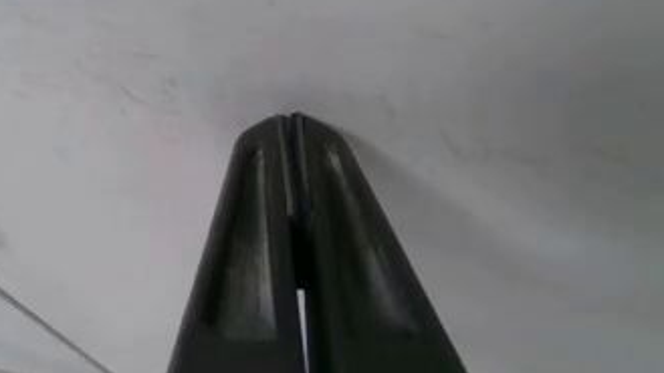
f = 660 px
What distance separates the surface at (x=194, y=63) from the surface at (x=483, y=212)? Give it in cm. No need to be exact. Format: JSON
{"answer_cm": 7}
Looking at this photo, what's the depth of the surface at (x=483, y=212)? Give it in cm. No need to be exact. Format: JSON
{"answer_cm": 16}
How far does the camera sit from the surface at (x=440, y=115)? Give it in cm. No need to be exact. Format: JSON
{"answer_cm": 13}
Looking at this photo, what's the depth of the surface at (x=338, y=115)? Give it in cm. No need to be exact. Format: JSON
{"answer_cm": 13}
